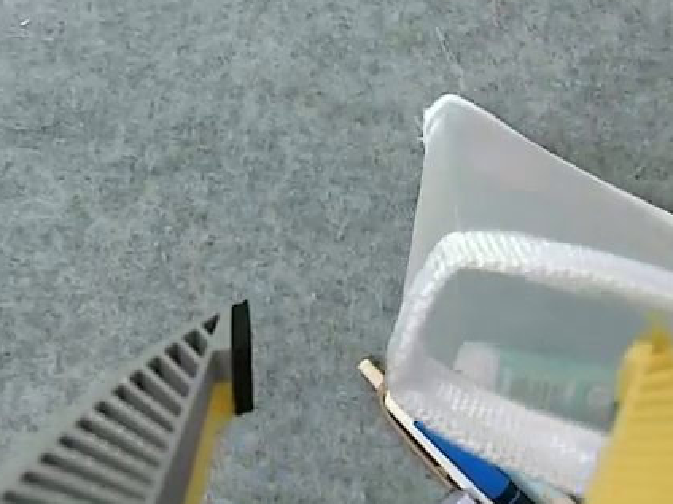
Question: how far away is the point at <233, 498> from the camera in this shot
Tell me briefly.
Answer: About 27.9 cm.

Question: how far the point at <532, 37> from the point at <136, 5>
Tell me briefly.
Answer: It comes to 17.6 cm.

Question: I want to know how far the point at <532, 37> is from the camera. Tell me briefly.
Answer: Depth: 32.5 cm.

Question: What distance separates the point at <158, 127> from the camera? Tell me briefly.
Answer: It's roughly 29.9 cm from the lens.

